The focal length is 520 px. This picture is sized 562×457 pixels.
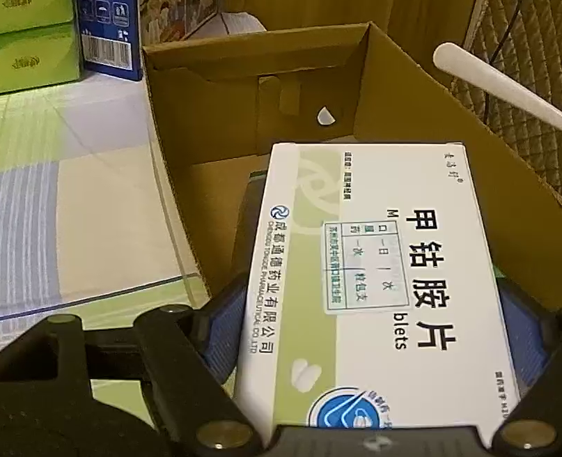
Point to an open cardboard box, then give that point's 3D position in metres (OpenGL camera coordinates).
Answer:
(276, 106), at (-0.006, 0.111, -0.470)

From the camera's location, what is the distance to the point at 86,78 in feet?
1.93

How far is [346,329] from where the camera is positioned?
124mm

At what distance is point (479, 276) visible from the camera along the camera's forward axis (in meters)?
0.13

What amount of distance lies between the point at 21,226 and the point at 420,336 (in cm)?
40.3

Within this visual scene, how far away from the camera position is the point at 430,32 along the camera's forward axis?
91.3 cm

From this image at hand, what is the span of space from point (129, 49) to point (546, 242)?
484 mm

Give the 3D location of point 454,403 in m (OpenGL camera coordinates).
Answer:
(0.036, -0.039, -0.105)

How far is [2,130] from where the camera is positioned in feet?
1.68

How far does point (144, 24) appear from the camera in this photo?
1.813ft

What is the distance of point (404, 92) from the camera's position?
0.42 meters

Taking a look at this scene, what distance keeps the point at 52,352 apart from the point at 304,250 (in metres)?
0.08

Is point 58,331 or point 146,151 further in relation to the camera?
point 146,151

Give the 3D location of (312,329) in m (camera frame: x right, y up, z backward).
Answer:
(0.007, -0.025, -0.124)

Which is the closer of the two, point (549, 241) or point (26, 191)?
point (549, 241)

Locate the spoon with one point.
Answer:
(519, 100)

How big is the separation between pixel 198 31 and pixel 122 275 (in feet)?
1.39

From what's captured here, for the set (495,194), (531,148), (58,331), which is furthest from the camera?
(531,148)

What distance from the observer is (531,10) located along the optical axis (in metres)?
0.70
